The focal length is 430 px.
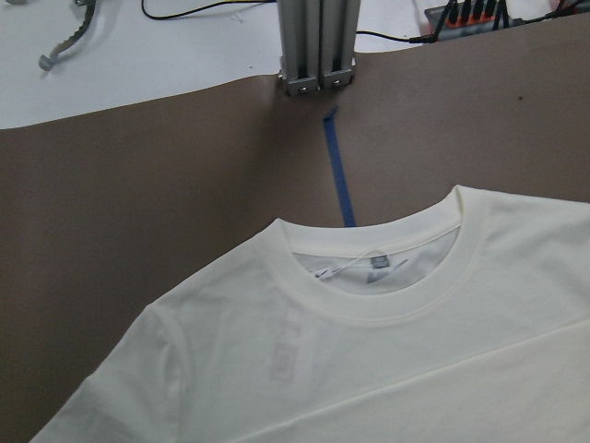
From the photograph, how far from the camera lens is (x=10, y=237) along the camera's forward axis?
396 mm

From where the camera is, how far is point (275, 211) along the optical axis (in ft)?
1.28

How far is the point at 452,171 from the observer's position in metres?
0.39

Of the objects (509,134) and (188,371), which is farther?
(509,134)

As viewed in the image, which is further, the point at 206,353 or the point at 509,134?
the point at 509,134

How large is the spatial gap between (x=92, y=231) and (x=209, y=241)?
111 millimetres

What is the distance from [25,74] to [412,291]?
56.9cm

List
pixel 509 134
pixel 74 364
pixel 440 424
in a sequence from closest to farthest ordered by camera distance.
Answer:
pixel 440 424, pixel 74 364, pixel 509 134

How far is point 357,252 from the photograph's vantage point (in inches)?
14.73

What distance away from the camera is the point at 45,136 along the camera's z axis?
423 millimetres

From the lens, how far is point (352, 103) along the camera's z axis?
41.6 cm

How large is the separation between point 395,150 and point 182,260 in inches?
8.70

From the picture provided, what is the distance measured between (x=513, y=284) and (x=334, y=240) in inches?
6.12

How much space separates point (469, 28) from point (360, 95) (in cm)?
20.9

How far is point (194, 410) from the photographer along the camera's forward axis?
1.128 feet

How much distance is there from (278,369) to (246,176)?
17.4 cm

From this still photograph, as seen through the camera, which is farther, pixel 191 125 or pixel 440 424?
pixel 191 125

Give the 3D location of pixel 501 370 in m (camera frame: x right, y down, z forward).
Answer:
(0.165, 0.121, 0.343)

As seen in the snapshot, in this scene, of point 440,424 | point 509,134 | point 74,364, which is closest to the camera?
point 440,424

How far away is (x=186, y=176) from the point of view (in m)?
0.40

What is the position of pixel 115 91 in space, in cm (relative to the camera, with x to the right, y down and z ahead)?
(-23.6, -16.8, 55.7)

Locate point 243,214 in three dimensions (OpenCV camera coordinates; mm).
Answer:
(-48, -5, 391)

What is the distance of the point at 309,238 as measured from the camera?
1.247 feet
